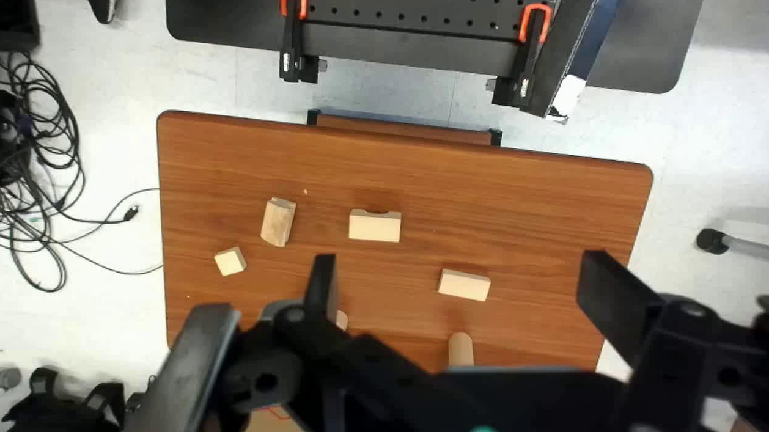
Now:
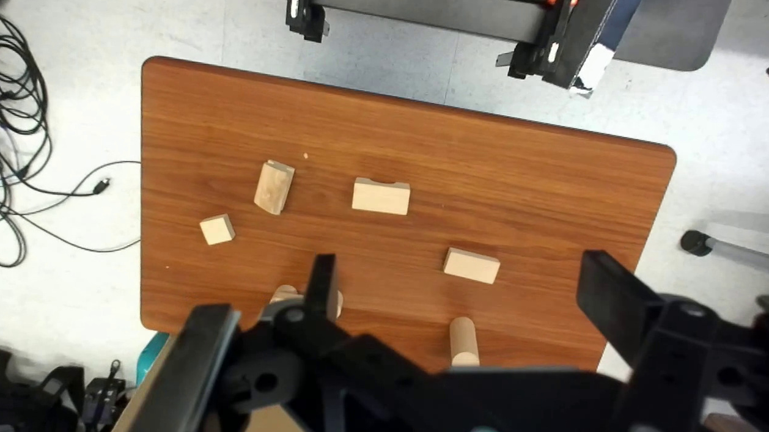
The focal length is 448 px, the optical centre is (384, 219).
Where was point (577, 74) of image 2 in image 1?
[552, 103]
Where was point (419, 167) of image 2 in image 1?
[410, 197]
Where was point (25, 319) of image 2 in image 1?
[68, 339]
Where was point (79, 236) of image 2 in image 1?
[113, 261]
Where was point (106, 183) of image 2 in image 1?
[135, 210]
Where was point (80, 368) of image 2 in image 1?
[120, 384]
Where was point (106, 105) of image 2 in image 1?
[131, 138]
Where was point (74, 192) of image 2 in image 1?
[106, 219]
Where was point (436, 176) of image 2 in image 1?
[426, 204]
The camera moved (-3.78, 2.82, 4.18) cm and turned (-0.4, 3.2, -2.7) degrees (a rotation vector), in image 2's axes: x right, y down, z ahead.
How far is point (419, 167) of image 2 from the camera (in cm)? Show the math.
Same point in image 1: (410, 197)
Lens distortion: small
With the camera's turn undone = (410, 197) rotated by (0.4, -3.2, 2.7) degrees = (386, 195)
Disparity in x = 386 - 419 = -33 px
Pixels from centre = 386 - 384 = 2 px
Depth = (focal length × move right - pixels from centre × move ahead) / disparity = (448 × (-3.78) - 2 × 4.18) / (-33) = (-1693.44 - 8.36) / (-33) = -1701.8 / (-33) = 51.6 cm
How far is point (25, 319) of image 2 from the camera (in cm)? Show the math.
Same point in image 1: (68, 339)
Lens distortion: small
With the camera's turn undone = (68, 339) rotated by (0.4, -3.2, 2.7) degrees = (24, 325)
Disparity in y = 325 - 319 = 6 px, too small to triangulate
Depth by eye ≈ 148.1 cm
